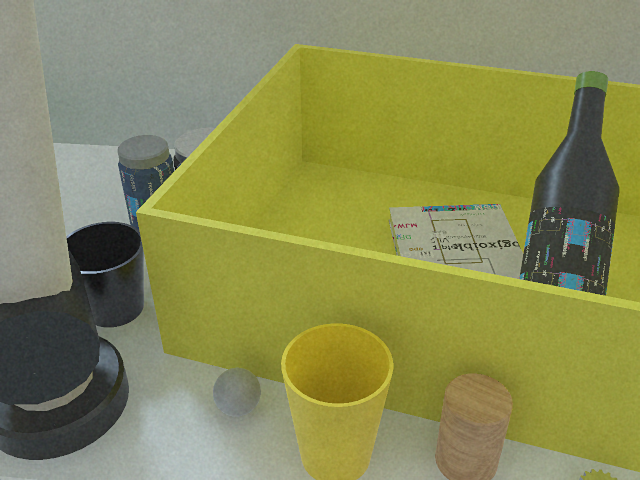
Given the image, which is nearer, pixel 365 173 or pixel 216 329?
pixel 216 329

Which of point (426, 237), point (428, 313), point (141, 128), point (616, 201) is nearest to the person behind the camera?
point (428, 313)

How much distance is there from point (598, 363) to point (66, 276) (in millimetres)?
415

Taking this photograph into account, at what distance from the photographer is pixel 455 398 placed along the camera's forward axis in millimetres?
535

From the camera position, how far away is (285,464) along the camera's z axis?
58.2cm

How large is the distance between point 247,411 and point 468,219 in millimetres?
373

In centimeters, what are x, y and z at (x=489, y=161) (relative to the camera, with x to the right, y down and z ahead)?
(21.8, -10.1, 88.6)

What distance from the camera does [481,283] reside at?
51.2 centimetres

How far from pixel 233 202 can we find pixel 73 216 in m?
0.246

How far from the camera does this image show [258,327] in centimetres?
61.9

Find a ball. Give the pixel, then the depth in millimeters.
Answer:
(236,392), 596 millimeters

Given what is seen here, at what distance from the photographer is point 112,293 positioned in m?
0.679

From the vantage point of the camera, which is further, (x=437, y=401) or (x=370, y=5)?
(x=370, y=5)

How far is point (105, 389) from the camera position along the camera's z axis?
1.977 ft

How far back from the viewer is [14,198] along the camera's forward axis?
468 millimetres

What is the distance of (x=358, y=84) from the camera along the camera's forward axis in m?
0.881

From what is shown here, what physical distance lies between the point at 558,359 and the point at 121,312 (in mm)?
423

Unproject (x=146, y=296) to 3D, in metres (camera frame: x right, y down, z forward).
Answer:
(-0.190, 0.062, 0.753)
